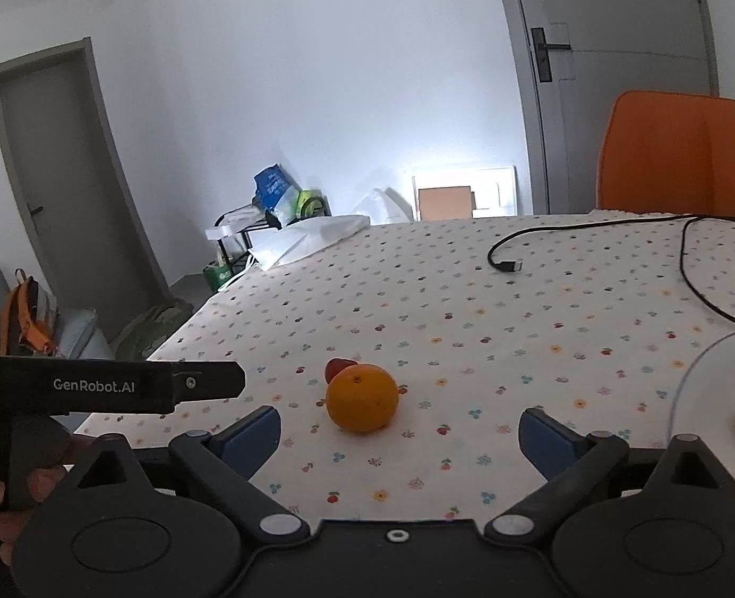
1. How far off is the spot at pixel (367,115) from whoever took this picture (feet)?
6 ft
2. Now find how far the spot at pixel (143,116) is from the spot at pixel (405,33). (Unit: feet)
6 ft
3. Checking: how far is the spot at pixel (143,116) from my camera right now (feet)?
7 ft
